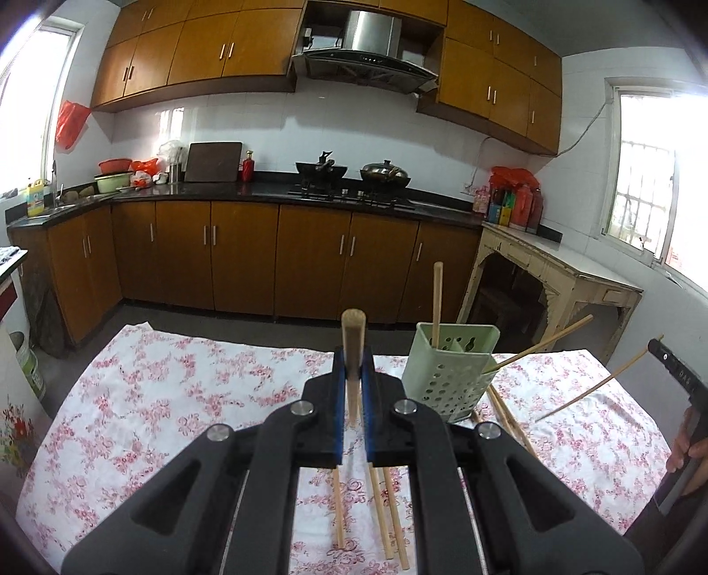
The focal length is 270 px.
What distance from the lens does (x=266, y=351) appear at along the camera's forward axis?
17.89 inches

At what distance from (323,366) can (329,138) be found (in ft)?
5.64

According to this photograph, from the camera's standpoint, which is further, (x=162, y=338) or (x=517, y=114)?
(x=517, y=114)

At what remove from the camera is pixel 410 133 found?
173.1 centimetres

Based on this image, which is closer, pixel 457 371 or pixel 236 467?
pixel 236 467

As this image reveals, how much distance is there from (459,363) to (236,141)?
6.502 ft

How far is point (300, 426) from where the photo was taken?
0.220 feet

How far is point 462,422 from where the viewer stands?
0.37 m

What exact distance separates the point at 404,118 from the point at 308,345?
1.69 m

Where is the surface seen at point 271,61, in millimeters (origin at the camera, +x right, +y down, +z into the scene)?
(-476, -1316, 1109)

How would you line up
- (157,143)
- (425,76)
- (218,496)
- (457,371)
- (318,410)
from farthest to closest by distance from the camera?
(157,143) → (425,76) → (457,371) → (318,410) → (218,496)

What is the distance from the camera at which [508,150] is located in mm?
1828

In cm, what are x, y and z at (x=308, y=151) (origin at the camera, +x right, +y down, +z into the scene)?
(-31.1, -95.7, 171.5)

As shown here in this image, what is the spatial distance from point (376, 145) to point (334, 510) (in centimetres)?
199.2

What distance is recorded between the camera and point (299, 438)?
0.212 ft

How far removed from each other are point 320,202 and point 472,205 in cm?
133.5

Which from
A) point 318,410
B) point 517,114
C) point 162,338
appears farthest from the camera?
point 517,114

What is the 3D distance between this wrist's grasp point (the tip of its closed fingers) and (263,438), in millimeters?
77

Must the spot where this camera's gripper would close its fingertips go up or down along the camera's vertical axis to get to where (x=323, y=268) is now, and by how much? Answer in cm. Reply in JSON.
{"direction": "up", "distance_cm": 14.6}

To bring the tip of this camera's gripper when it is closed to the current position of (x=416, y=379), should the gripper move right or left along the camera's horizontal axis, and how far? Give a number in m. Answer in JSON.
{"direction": "right", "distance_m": 0.081}

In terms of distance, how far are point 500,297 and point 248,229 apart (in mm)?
1416

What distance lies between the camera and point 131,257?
1.29 meters

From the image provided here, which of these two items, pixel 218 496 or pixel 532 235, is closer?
pixel 218 496

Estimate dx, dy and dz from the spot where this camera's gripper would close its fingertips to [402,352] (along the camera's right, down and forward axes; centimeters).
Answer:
(29.1, 33.6, 141.3)

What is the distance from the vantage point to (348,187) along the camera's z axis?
1.65 m

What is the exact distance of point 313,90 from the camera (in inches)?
60.02

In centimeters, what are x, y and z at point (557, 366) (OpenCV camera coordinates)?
(51.9, 19.8, 52.5)
